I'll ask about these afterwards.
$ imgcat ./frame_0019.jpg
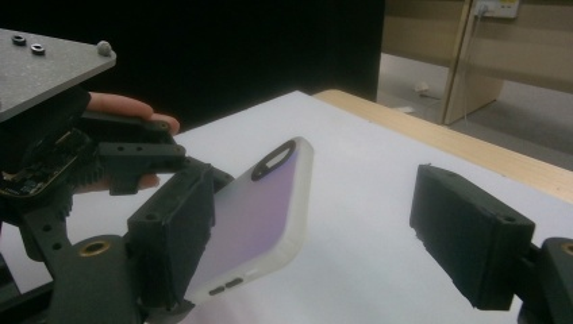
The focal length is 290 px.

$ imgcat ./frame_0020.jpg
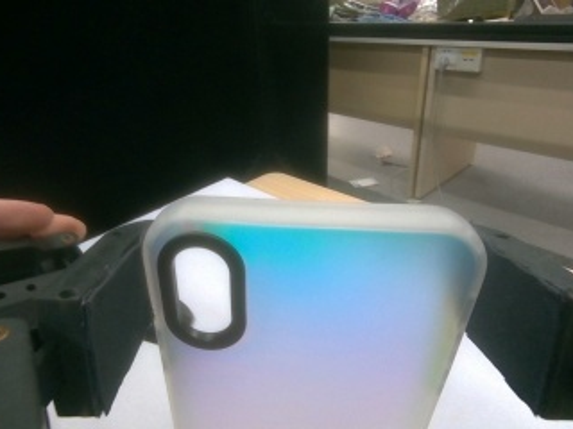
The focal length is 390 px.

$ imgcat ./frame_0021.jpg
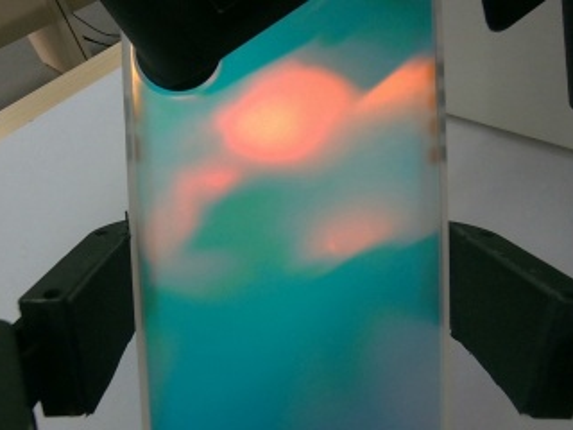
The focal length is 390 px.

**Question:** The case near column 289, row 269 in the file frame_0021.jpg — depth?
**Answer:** ~3.0 inches

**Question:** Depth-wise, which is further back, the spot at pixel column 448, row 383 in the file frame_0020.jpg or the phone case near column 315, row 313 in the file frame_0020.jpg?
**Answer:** the spot at pixel column 448, row 383 in the file frame_0020.jpg

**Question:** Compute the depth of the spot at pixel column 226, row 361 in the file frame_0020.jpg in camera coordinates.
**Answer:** ~3.4 inches

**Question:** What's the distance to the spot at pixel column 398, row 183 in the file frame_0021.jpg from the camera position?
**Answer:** ~3.1 inches

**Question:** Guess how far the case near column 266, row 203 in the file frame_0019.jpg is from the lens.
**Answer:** ~5.3 inches

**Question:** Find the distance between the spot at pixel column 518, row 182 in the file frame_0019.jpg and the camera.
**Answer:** ~12.9 inches

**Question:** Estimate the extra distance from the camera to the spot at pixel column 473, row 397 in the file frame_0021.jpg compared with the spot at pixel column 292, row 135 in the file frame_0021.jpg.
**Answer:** ~3.7 inches

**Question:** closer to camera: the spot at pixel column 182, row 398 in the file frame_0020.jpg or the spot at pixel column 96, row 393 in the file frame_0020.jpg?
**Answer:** the spot at pixel column 96, row 393 in the file frame_0020.jpg

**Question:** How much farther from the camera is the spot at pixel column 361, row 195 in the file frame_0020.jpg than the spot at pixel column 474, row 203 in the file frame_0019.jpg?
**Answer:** 73.8 inches

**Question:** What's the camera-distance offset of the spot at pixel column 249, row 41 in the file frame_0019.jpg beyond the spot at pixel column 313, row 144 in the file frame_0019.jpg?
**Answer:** ~31.5 inches

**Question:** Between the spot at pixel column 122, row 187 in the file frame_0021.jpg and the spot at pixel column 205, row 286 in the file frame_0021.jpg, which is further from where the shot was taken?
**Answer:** the spot at pixel column 122, row 187 in the file frame_0021.jpg

